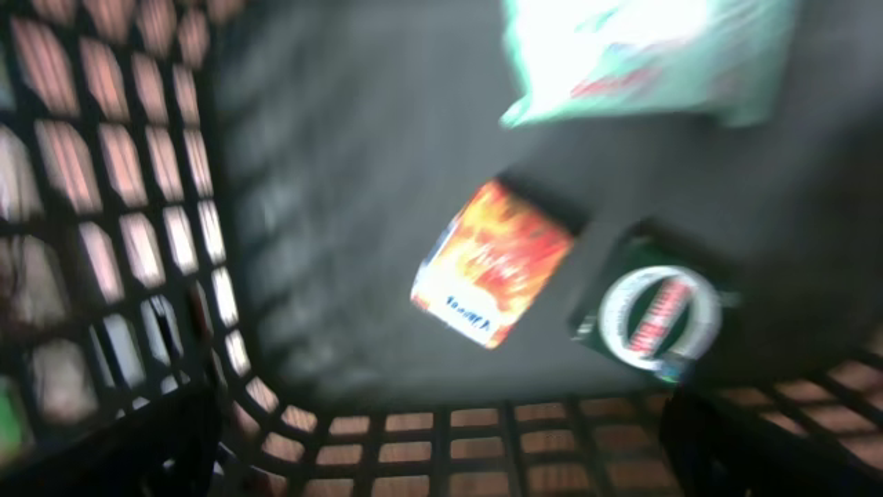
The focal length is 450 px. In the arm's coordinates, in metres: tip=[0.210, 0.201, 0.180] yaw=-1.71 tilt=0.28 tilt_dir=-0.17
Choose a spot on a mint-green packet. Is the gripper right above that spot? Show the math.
Mint-green packet: pixel (614, 57)
Spot straight below the gripper: (440, 268)
Offset right in the picture ~ 0.081 m
Offset up in the picture ~ 0.103 m
Picture right, in the arm's axes = (cos(yaw), sin(yaw)) = (cos(-1.71), sin(-1.71)) = (-0.139, -0.990)
Picture up, in the arm's axes = (-sin(yaw), cos(yaw)) = (0.990, -0.139)
Move = offset right * picture right + offset up * picture up = 0.081 * (-0.139, -0.990) + 0.103 * (0.990, -0.139) = (0.091, -0.095) m
Goal = tip + move = (0.210, 0.201) + (0.091, -0.095) = (0.301, 0.106) m
Distance to move = sqrt(0.091**2 + (-0.095)**2) = 0.132 m
Lined up (within 0.02 m)? 0.132 >= 0.02, so no
